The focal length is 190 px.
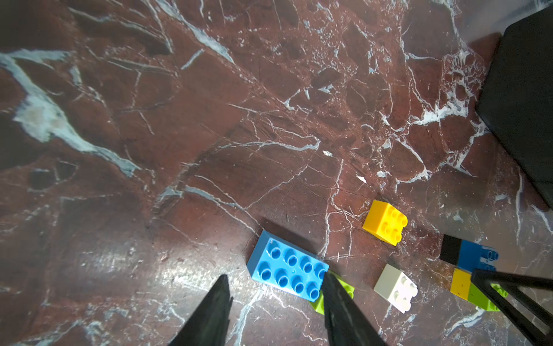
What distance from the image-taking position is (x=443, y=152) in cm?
25.1

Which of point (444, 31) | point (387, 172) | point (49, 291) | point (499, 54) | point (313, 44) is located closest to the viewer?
point (49, 291)

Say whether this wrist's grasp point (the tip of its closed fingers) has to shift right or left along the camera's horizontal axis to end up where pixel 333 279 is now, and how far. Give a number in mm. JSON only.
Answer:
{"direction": "right", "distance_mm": 26}

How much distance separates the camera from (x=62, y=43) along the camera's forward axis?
0.116 meters

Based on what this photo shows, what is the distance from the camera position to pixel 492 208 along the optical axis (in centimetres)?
30.0

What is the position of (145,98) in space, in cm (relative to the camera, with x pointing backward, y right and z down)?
(-13.3, -8.9, -4.7)

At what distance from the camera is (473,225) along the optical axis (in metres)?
0.282

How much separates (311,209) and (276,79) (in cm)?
11.4

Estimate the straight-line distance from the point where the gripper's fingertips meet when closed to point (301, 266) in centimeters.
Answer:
6.9

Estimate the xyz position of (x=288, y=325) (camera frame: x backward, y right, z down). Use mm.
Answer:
(-179, 12, 133)

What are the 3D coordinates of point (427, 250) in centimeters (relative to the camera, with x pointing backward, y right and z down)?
(-24.8, 19.6, 9.4)

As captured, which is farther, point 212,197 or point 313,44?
point 313,44

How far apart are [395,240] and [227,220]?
0.542 ft

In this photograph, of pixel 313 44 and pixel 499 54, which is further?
pixel 499 54

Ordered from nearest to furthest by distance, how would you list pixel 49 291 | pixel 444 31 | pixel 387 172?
pixel 49 291
pixel 387 172
pixel 444 31

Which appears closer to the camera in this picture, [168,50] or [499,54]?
[168,50]

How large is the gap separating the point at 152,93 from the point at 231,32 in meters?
0.074

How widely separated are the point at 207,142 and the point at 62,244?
107 millimetres

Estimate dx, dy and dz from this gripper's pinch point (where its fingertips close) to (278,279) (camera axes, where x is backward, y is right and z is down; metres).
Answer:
(-0.053, 0.003, 0.026)

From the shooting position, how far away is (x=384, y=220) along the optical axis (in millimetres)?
192

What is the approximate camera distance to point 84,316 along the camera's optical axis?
0.125 m

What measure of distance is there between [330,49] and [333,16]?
0.095ft

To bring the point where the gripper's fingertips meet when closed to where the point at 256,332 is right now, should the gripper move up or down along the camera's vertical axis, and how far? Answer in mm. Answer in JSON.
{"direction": "down", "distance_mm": 80}

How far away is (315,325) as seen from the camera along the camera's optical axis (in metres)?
0.190

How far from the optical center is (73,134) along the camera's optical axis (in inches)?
4.73

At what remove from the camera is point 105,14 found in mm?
123

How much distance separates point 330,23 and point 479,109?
251mm
